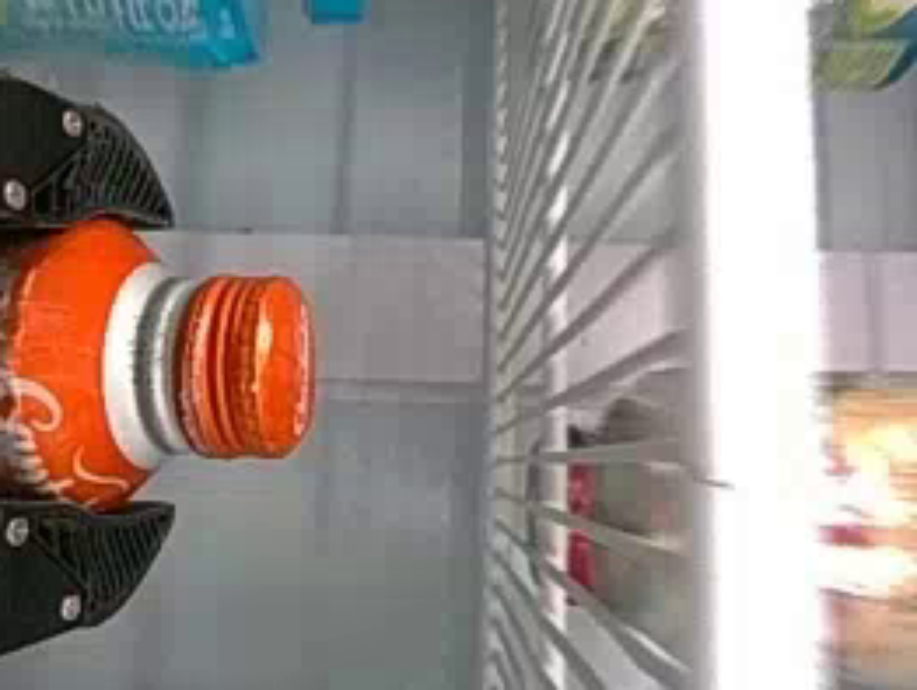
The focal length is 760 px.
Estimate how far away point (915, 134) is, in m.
0.468
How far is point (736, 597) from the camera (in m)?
0.087
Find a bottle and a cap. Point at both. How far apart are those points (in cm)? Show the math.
Bottle: at (8, 366), depth ~ 13.5 cm
Cap: at (246, 369), depth ~ 14.8 cm
Difference across the image ~ 4.0 cm
Depth difference = 14.8 - 13.5 = 1.3 cm
Distance = sqrt(difference across the image**2 + depth difference**2) = sqrt(4.0**2 + 1.3**2) = 4.2 cm
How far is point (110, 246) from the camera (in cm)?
15.5
